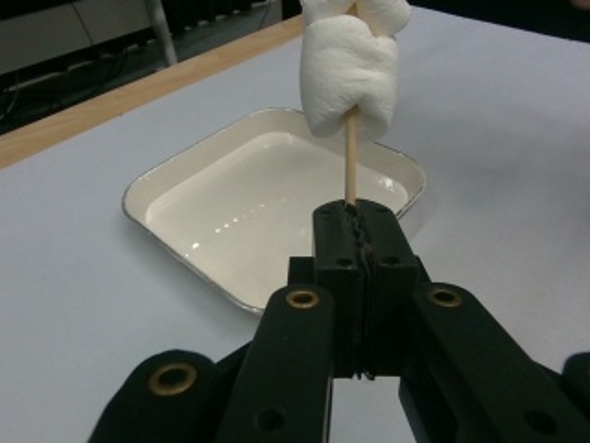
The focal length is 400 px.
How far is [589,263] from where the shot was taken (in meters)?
0.21

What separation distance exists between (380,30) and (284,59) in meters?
0.29

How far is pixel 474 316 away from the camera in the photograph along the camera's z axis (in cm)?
6.7

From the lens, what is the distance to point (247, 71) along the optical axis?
413 mm

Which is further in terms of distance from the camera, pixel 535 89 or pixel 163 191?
pixel 535 89

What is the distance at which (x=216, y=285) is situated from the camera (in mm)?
199

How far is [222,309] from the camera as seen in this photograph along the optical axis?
0.694 feet

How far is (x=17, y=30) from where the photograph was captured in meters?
1.39

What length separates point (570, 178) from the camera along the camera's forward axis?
0.873ft

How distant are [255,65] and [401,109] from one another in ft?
0.55

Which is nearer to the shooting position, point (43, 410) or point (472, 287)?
point (43, 410)

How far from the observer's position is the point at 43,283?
23.2cm

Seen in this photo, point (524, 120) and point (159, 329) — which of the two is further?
point (524, 120)

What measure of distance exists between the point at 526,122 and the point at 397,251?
0.30m

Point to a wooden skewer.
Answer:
(351, 167)

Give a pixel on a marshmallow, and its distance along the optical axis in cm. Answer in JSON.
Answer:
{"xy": [354, 69], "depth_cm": 14.5}

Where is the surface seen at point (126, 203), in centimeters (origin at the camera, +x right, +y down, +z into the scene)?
(-10.2, -1.1, 24.7)

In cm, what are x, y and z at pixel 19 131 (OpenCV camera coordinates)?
(-26.6, -8.6, 39.5)

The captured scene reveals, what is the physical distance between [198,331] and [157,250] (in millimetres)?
66
